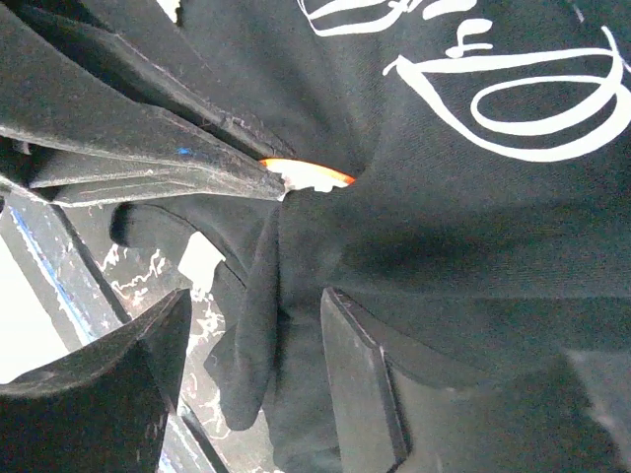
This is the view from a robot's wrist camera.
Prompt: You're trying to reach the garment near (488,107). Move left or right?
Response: right

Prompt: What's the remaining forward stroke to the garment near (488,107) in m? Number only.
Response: 0.03

